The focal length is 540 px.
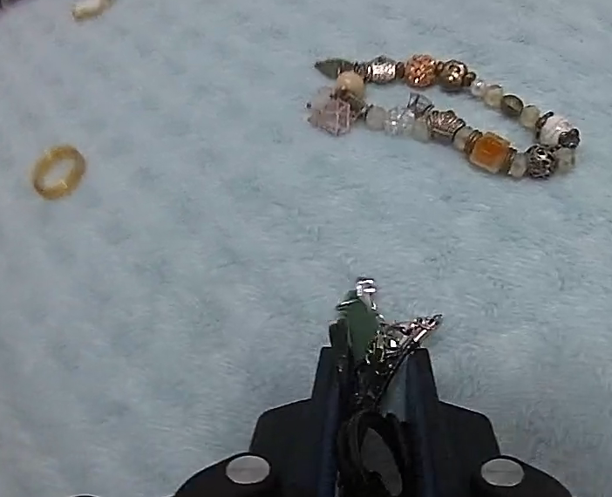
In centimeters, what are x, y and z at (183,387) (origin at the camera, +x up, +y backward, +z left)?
(-3.6, -13.5, 3.3)

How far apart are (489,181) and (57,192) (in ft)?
0.482

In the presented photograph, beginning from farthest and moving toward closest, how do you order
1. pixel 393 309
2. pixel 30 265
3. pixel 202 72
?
pixel 202 72 > pixel 30 265 > pixel 393 309

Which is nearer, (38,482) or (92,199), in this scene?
(38,482)

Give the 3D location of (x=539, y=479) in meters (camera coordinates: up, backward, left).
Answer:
(-0.036, -0.072, -0.035)

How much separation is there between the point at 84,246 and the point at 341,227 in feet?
0.275

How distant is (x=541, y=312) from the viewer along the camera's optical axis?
4.97 inches

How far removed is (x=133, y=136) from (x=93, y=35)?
0.085m

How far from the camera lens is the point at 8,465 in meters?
0.132

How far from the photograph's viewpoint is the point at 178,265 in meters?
0.154

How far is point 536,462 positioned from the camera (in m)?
0.109

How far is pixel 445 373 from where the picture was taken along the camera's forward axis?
124mm

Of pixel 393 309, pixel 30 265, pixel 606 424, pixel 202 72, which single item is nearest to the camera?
pixel 606 424

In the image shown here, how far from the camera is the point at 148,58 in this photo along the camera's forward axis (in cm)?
20.7

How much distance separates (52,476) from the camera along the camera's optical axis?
5.07 inches

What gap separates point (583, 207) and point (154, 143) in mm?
141

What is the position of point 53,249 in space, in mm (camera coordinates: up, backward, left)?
(-1, -167, 86)

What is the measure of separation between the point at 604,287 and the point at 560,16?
11.8 cm

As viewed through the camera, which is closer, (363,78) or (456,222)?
(456,222)

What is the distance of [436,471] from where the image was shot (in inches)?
3.11

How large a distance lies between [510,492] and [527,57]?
0.502 feet

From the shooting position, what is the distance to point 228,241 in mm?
155

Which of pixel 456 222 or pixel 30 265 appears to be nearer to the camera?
pixel 456 222
